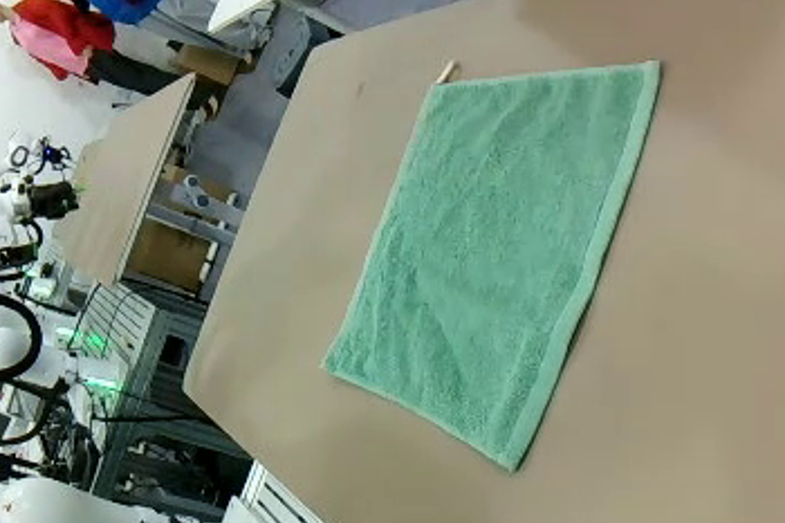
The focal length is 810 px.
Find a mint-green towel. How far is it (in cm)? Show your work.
Location: (503, 207)
Opposite edges: (424, 416), (557, 72)
Size in pixels = sqrt((557 - 424)**2 + (416 - 72)**2) = 369 px
Physical size ~ 33.7 cm
Depth = focal length * physical size / size in pixels = 810 * 33.7 / 369 = 74.0 cm
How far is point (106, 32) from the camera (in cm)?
502.9
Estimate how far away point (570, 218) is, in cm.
62.7
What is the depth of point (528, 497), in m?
0.581
